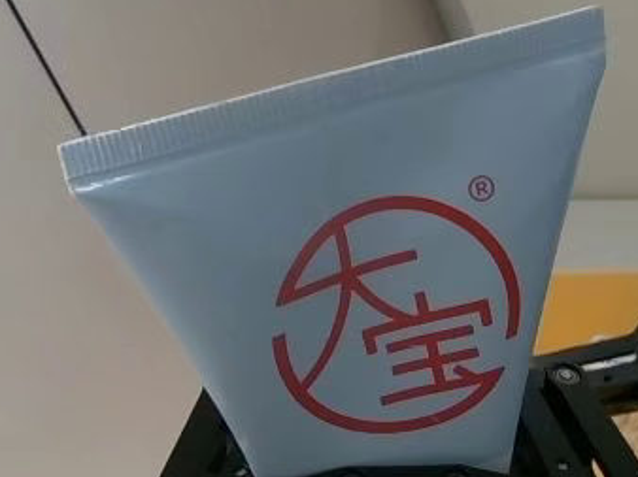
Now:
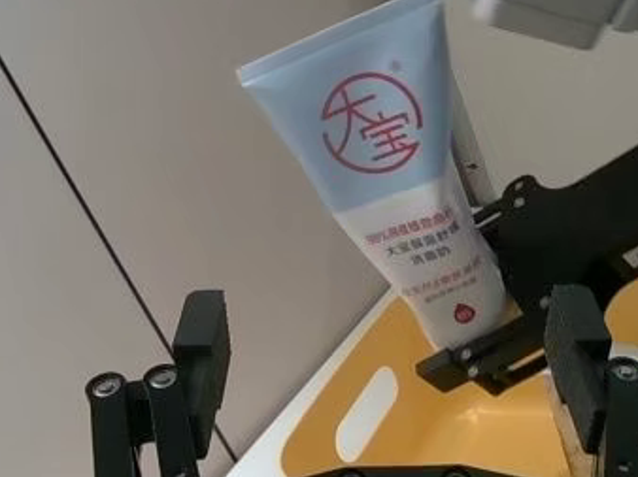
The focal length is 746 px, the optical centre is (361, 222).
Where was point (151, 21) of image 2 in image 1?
[186, 17]
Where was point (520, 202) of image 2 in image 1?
moved
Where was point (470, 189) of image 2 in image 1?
hidden
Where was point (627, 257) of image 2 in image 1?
moved
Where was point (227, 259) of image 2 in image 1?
hidden
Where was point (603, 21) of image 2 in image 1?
moved
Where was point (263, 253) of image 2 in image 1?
hidden
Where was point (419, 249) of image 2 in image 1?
moved
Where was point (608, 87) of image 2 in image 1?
out of view
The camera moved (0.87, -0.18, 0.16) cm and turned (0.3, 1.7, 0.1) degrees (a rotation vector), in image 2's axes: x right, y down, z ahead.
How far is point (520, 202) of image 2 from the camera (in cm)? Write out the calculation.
In image 1: it moved, so can't triangulate
Depth ~ 33.3 cm
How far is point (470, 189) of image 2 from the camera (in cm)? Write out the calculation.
In image 1: hidden, so can't triangulate
Depth ~ 91.3 cm
